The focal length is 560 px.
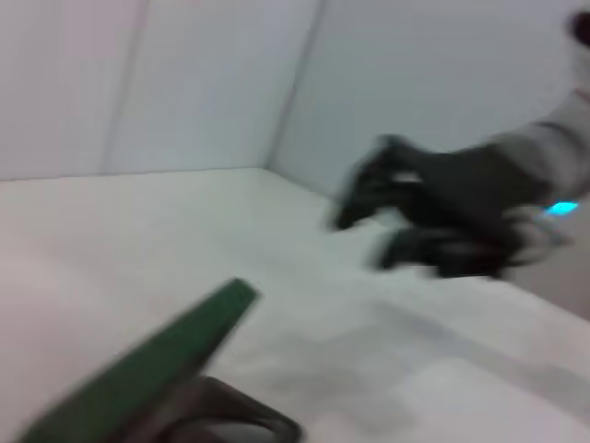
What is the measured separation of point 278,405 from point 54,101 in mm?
340

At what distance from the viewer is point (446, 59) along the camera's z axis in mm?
808

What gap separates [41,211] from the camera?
1.561 ft

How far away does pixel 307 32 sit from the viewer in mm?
887

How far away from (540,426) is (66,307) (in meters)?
0.368

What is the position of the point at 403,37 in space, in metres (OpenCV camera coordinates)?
(0.168, -0.274, 0.829)

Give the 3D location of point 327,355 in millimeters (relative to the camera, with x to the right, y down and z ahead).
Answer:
(30, 101, 431)

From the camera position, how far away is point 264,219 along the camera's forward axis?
696mm

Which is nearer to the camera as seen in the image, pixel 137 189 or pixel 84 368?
pixel 84 368

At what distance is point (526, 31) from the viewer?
76.2 centimetres

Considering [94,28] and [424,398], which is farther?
[94,28]

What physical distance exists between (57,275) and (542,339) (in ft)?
1.763

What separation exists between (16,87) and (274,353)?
0.996 feet

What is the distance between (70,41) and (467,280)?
1.882 ft

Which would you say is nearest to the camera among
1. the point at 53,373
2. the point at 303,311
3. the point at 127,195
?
the point at 53,373

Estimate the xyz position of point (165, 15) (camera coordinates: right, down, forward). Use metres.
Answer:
(-0.127, -0.215, 0.583)

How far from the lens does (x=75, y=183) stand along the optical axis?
1.844ft

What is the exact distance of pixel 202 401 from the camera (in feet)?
1.015

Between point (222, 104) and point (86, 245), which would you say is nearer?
point (86, 245)

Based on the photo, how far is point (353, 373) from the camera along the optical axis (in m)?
0.420

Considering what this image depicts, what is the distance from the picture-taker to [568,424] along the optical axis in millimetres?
473

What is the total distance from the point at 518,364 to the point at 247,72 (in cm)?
50.3

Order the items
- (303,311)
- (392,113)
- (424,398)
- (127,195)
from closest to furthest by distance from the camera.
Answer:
(424,398) → (303,311) → (127,195) → (392,113)
